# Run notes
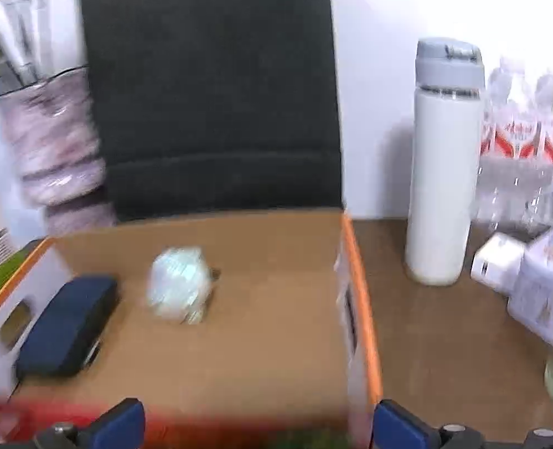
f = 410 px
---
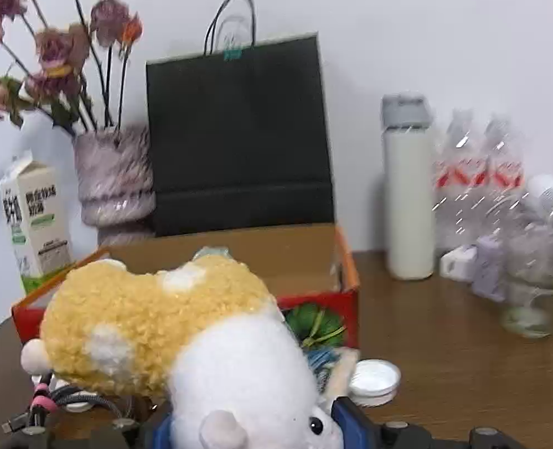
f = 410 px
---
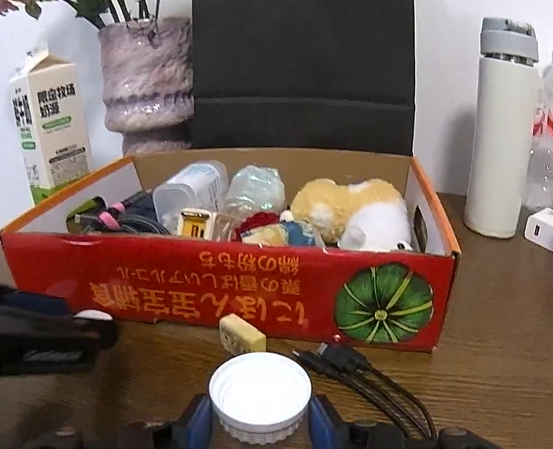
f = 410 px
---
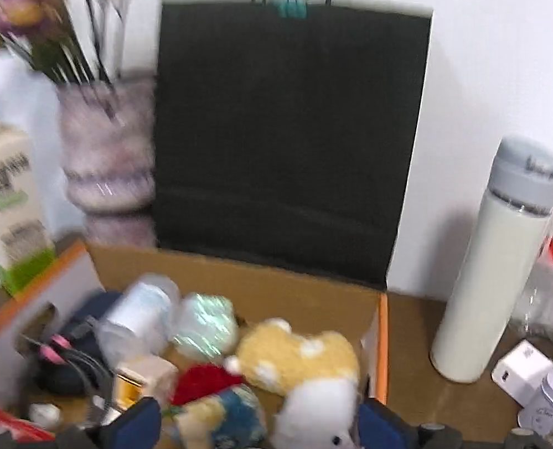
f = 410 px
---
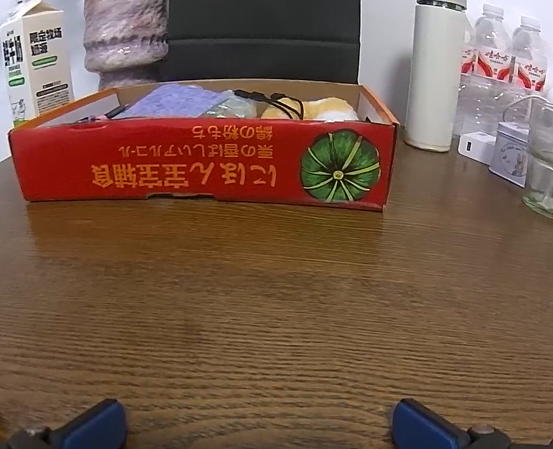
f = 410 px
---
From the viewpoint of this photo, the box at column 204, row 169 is 12.2 inches away.
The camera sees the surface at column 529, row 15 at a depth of 19.9 inches.
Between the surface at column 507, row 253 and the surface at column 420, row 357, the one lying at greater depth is the surface at column 507, row 253.
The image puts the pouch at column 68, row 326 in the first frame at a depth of 13.1 inches.
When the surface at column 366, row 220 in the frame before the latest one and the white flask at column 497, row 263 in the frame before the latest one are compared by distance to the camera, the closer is the white flask at column 497, row 263 in the frame before the latest one.
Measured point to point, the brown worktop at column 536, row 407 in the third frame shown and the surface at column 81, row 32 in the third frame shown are 29.7 inches apart.
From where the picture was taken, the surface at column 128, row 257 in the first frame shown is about 16.5 inches away.
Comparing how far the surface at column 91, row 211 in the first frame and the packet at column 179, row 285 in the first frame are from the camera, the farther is the surface at column 91, row 211 in the first frame.
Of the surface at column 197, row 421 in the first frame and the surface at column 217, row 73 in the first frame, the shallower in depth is the surface at column 197, row 421 in the first frame.
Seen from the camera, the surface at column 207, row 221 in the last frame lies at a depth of 11.6 inches.
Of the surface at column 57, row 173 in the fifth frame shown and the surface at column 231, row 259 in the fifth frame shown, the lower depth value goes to the surface at column 231, row 259 in the fifth frame shown.
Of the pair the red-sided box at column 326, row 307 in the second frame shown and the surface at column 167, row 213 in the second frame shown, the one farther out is the surface at column 167, row 213 in the second frame shown.
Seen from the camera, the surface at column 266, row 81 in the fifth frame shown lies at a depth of 19.3 inches.
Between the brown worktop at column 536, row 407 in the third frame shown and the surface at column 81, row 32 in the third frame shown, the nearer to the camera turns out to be the brown worktop at column 536, row 407 in the third frame shown.
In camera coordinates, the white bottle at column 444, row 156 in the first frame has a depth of 13.2 inches.
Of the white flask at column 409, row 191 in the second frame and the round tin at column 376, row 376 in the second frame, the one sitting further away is the white flask.
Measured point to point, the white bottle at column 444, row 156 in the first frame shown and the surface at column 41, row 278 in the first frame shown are 16.2 inches apart.
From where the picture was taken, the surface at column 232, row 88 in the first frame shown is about 14.6 inches away.
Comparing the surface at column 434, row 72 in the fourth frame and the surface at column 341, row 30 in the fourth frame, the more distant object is the surface at column 434, row 72 in the fourth frame.
